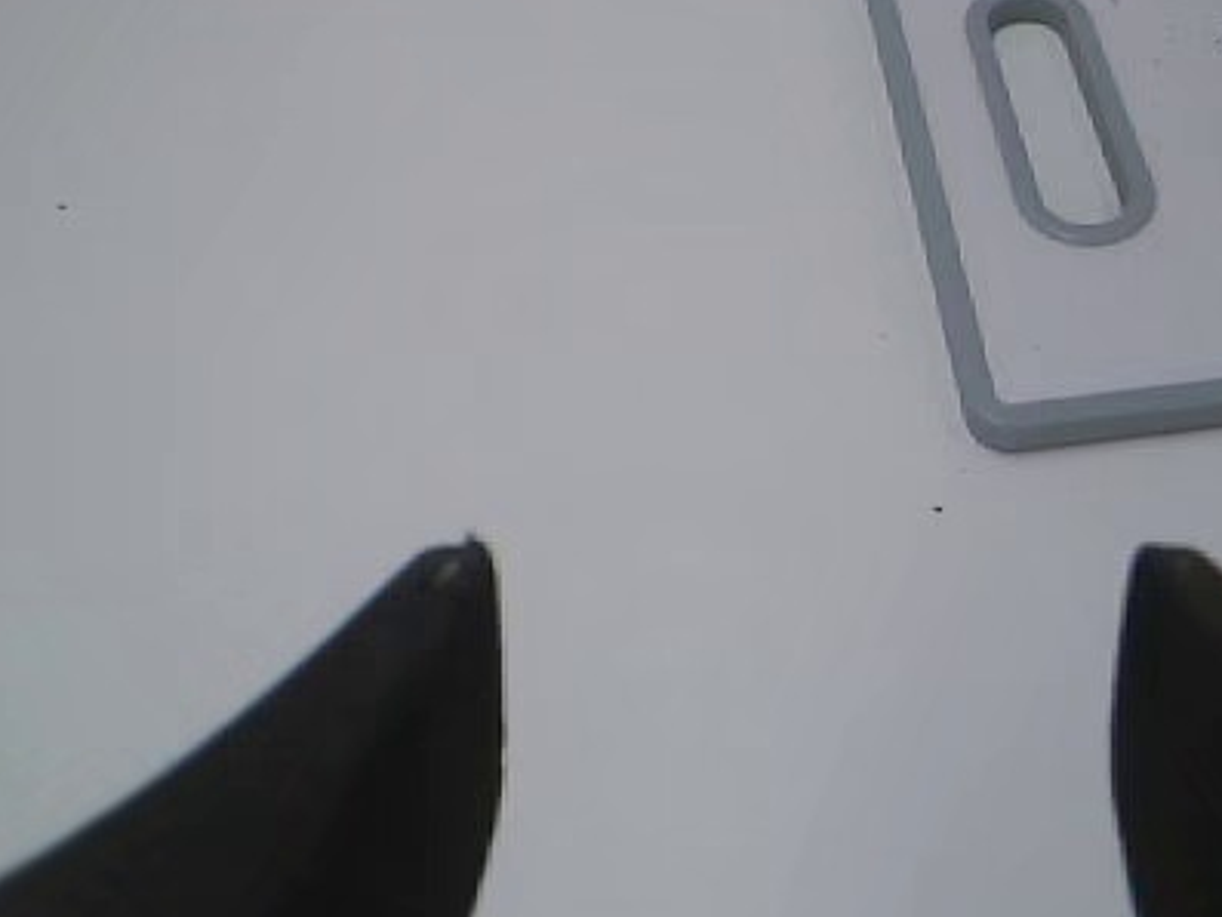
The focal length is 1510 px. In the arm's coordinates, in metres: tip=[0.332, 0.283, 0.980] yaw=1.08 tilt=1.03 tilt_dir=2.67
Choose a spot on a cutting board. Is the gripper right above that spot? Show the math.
Cutting board: pixel (1177, 241)
Spot straight below the gripper: below the image
Error right in the image ~ 0.102 m
Error up in the image ~ 0.220 m
Image right, in the arm's axes = (cos(yaw), sin(yaw)) = (cos(1.08), sin(1.08)) = (0.471, 0.882)
Image up, in the arm's axes = (-sin(yaw), cos(yaw)) = (-0.882, 0.471)
Move = error right * image right + error up * image up = 0.102 * (0.471, 0.882) + 0.220 * (-0.882, 0.471) = (-0.146, 0.194) m
New position = tip + move = (0.332, 0.283) + (-0.146, 0.194) = (0.186, 0.477) m
Length of the move = sqrt((-0.146)**2 + 0.194**2) = 0.243 m
Lined up (within 0.02 m)? 0.243 >= 0.02, so no
